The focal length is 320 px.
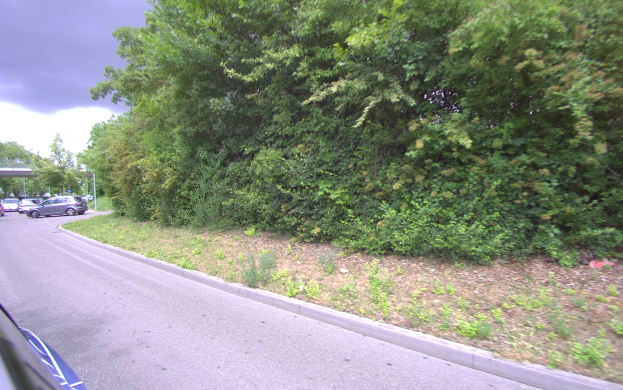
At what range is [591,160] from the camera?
12.9 feet

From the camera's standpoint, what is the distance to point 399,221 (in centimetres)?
523

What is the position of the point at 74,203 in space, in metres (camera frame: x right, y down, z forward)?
(-18.77, 0.76, 26.21)

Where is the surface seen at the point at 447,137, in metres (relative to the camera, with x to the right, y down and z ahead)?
(2.02, -0.79, 4.63)

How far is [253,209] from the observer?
8.31 metres

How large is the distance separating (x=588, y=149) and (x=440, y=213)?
1905 millimetres

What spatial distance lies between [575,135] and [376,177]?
2.74 metres

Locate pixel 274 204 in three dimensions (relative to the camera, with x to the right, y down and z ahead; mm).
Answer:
(-735, 244, 7404)

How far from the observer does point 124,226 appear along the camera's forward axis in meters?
12.8

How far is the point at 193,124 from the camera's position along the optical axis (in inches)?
381

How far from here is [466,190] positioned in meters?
4.92

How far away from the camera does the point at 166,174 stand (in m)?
10.5

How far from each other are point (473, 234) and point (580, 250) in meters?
1.24

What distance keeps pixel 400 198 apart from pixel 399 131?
1.11 meters

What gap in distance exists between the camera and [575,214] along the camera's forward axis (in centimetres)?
411

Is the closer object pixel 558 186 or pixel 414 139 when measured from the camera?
pixel 558 186

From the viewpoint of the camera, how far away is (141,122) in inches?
626

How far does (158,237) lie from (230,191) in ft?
8.78

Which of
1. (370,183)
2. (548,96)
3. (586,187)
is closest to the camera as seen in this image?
(548,96)

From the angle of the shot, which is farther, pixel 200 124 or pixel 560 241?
pixel 200 124

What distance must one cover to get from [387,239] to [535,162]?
93.4 inches

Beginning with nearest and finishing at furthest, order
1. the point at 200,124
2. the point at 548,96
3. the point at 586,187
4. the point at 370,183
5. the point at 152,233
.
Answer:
the point at 548,96
the point at 586,187
the point at 370,183
the point at 200,124
the point at 152,233

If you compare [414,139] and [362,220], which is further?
[362,220]
